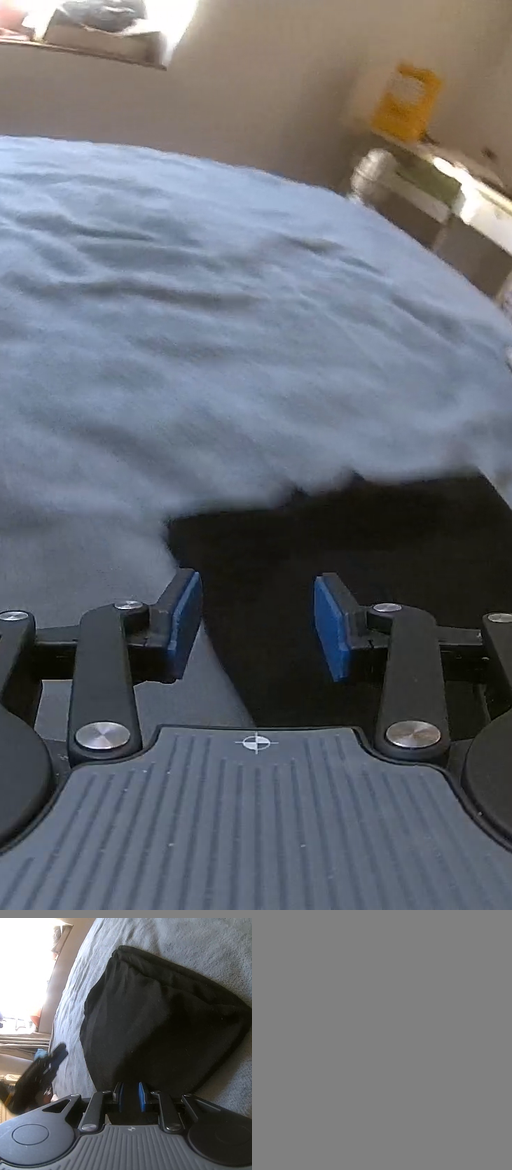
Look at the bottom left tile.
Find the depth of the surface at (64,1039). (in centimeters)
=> 55.2 cm.
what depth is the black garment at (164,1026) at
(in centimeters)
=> 13.1 cm.
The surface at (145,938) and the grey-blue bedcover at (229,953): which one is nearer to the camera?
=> The grey-blue bedcover at (229,953).
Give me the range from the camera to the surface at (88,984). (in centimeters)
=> 37.9 cm.
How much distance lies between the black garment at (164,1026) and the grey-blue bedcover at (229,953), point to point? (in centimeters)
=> 9.9 cm.
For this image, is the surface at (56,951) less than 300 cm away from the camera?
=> Yep.
